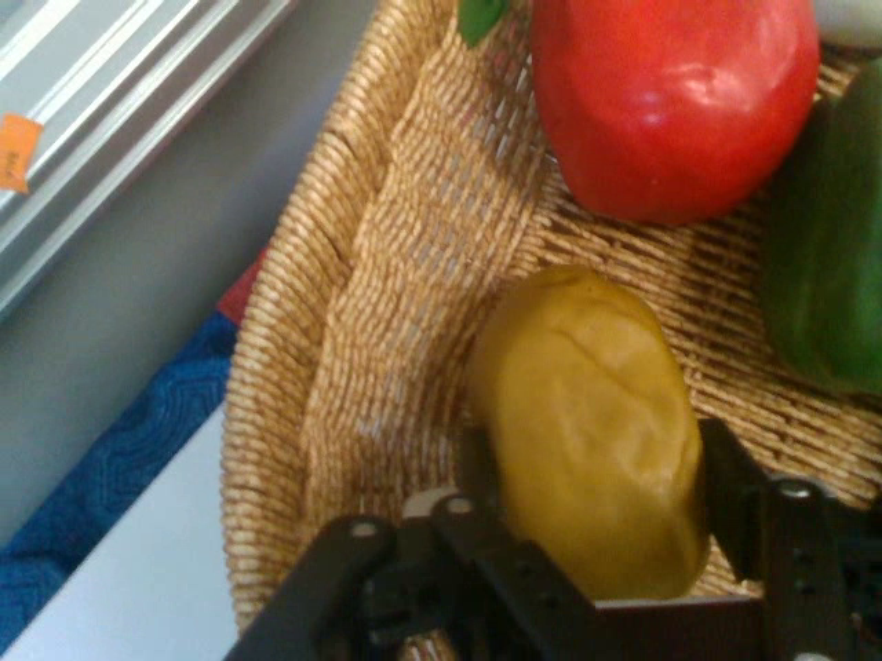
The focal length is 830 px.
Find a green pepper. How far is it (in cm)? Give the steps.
Position in the image: (835, 262)
Edge pixels: (820, 102), (820, 387)
Apparent size = 387 - 102 = 285 px
Actual size ≈ 7.1 cm
Distance = focal length × actual size / apparent size = 830 × 7.1 / 285 = 20.7 cm
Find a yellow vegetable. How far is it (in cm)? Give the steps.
Position in the image: (591, 427)
Edge pixels: (495, 465), (691, 410)
Apparent size = √((691 - 495)² + (465 - 410)²) = 204 px
Actual size ≈ 4.2 cm
Distance = focal length × actual size / apparent size = 830 × 4.2 / 204 = 17.1 cm
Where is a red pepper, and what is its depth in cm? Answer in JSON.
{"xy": [667, 97], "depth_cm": 19.2}
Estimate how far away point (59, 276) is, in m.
0.430
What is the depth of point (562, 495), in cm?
16.3
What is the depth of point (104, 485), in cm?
47.7
